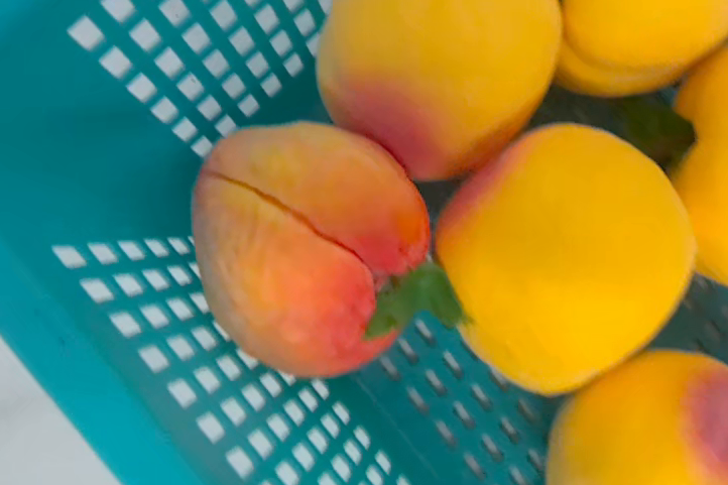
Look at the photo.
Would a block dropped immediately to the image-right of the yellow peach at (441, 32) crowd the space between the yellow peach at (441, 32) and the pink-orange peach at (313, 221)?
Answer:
no
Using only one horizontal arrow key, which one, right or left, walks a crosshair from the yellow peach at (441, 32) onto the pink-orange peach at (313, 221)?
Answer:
left
